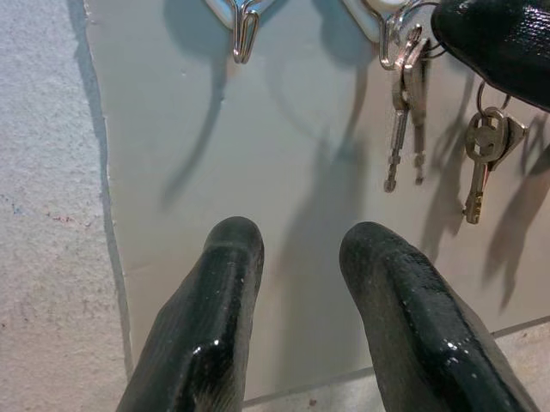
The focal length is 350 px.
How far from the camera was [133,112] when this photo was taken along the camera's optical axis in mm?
126

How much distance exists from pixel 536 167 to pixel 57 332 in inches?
9.93

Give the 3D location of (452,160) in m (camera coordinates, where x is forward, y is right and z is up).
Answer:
(0.177, 0.087, 0.021)

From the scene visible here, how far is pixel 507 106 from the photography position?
0.584 feet

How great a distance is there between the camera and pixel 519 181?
196mm

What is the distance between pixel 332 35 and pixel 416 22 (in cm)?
3.8

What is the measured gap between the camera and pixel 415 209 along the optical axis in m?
0.18

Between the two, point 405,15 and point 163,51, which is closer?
point 163,51

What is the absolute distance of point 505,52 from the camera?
0.11 metres

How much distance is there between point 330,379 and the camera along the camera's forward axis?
196 mm

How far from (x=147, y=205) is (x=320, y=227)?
2.95 inches

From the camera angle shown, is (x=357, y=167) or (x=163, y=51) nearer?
(x=163, y=51)

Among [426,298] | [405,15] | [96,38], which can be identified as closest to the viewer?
[426,298]

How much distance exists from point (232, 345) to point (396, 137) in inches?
5.18

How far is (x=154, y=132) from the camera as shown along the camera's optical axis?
5.10 inches

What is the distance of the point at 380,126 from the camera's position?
0.516ft

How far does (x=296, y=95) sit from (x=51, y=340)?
0.459 ft

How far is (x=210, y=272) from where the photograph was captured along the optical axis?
2.74 inches

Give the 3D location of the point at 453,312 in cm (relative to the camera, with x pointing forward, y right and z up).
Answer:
(6.2, 3.1, -2.0)

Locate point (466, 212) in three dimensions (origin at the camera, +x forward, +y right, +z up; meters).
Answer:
(0.185, 0.098, -0.005)

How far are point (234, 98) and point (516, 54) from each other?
0.10 m

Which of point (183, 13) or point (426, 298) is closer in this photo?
point (426, 298)

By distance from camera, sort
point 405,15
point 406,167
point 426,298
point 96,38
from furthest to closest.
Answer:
point 406,167
point 405,15
point 96,38
point 426,298
